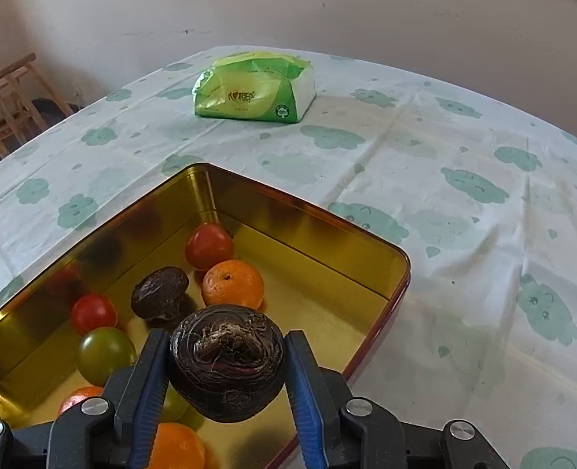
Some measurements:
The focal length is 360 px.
(1) Can you tell how far the spot at pixel (5,179) is from the camera (inches)?
Solution: Somewhere near 14.4 inches.
(2) Quick one: depth of the spot at pixel (224,290) (inches)?
Solution: Approximately 7.9 inches.
(3) Find out if the spot at pixel (128,114) is farther than 10 inches from the camera
Solution: Yes.
(4) Compute the depth of the spot at pixel (416,362) in camera coordinates. Give it in inches.
Solution: Depth: 7.6 inches.
(5) the depth at the spot at pixel (161,339) (inches)?
Solution: Approximately 4.2 inches.
(6) Which is at a greater distance from the camera, the spot at pixel (7,11) or the spot at pixel (187,65)?
Solution: The spot at pixel (7,11) sits farther back.
